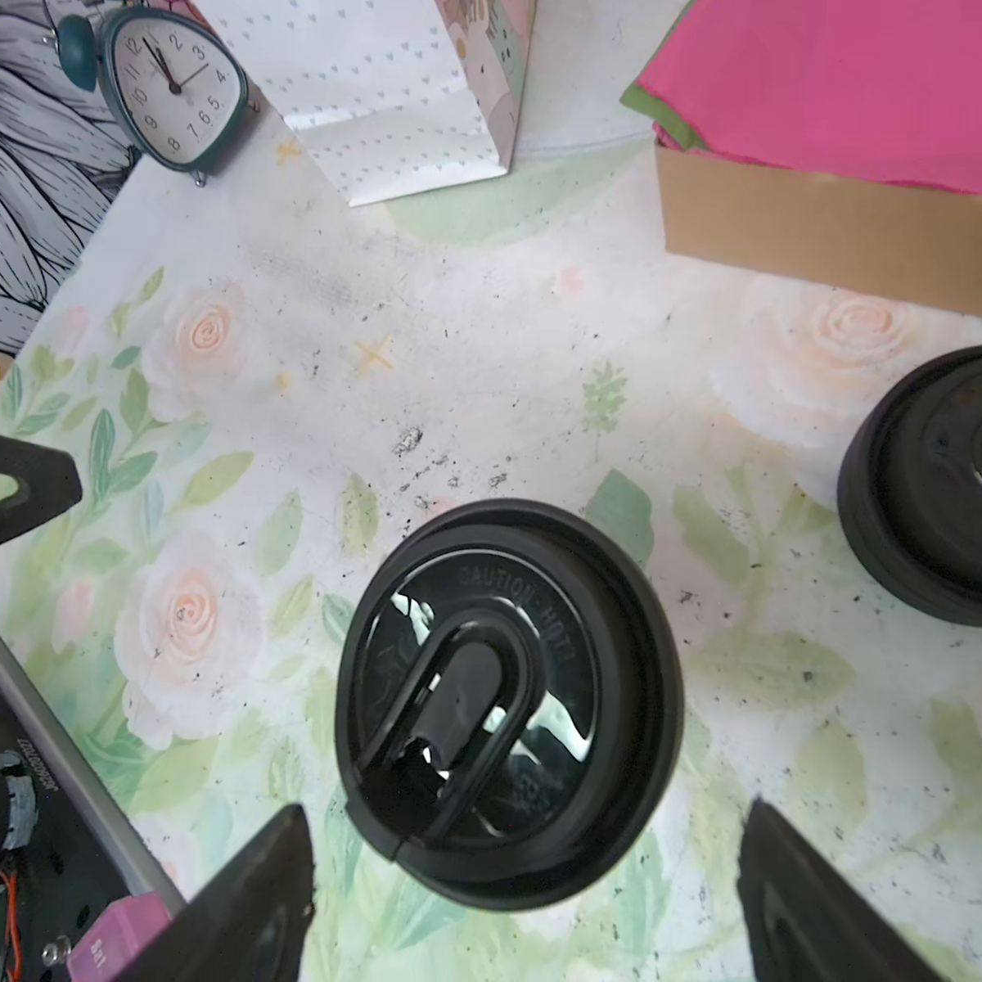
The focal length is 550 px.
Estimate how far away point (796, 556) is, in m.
0.222
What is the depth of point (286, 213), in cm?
36.9
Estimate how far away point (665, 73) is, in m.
0.218
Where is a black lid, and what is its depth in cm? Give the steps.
Position in the image: (510, 677)
Endpoints: (339, 680), (680, 729)
Apparent size = sqrt((680 - 339)^2 + (729 - 680)^2) = 345 px
Physical size ≈ 8.5 cm
Distance from the camera = focal length * physical size / apparent size = 550 * 8.5 / 345 = 13.6 cm
